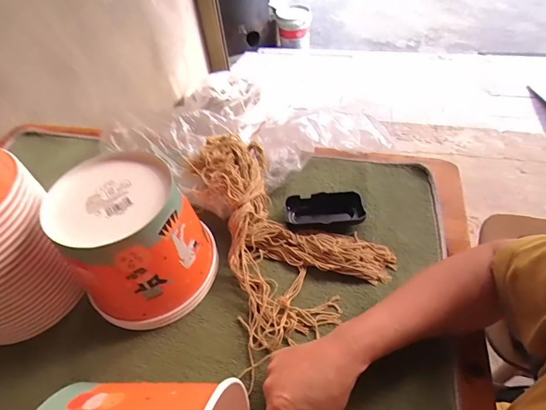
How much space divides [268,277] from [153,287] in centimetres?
14.4

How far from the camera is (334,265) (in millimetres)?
439

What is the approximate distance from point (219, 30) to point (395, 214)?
130.5cm

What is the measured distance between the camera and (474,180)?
1.43 metres

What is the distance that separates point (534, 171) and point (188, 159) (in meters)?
1.56

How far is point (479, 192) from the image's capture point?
138.8 centimetres

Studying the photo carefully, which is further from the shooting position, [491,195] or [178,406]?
[491,195]

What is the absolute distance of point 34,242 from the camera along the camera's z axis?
1.182ft

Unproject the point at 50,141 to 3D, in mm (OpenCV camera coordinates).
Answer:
(-424, -121, 666)

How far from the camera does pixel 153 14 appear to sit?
1.17m

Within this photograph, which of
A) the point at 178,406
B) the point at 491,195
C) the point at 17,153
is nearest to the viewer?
the point at 178,406

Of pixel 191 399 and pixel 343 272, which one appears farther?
pixel 343 272

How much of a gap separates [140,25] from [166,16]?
16.2 centimetres

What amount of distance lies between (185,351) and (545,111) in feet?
7.52

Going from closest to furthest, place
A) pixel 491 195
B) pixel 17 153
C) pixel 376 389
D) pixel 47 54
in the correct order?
pixel 376 389
pixel 17 153
pixel 47 54
pixel 491 195

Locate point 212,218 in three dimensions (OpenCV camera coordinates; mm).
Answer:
(-90, 20, 522)

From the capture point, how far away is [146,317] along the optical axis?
401mm

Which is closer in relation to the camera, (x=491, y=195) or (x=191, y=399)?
(x=191, y=399)

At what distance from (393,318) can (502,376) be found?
50.9 centimetres

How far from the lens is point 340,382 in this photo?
31.1cm

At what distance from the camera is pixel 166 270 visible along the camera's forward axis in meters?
0.37

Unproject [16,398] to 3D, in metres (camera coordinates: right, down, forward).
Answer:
(-0.282, 0.213, 0.384)

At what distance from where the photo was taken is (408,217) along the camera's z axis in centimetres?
49.6
